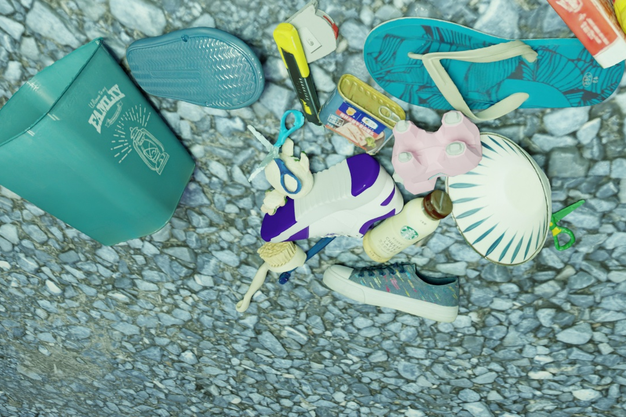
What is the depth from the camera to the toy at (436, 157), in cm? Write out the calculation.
Edges: (392, 152), (482, 152)
Physical span parallel to the image plane: about 11.4 cm
Span in pixels = 482 - 392 = 90 px
Focal length: about 530 px
Depth = focal length * physical span / span in pixels = 530 * 11.4 / 90 = 67.1 cm
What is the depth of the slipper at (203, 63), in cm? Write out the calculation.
Edges: (126, 51), (264, 78)
Physical span parallel to the image plane: about 18.0 cm
Span in pixels = sqrt((264 - 126)^2 + (78 - 51)^2) = 141 px
Depth = focal length * physical span / span in pixels = 530 * 18.0 / 141 = 67.7 cm
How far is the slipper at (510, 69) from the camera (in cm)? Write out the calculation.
Edges: (364, 54), (615, 90)
Physical span parallel to the image plane: about 29.3 cm
Span in pixels = sqrt((615 - 364)^2 + (90 - 54)^2) = 254 px
Depth = focal length * physical span / span in pixels = 530 * 29.3 / 254 = 61.1 cm
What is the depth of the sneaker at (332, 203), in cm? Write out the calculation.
Edges: (269, 241), (384, 168)
Physical span parallel to the image plane: about 20.7 cm
Span in pixels = sqrt((384 - 269)^2 + (241 - 168)^2) = 136 px
Depth = focal length * physical span / span in pixels = 530 * 20.7 / 136 = 80.7 cm
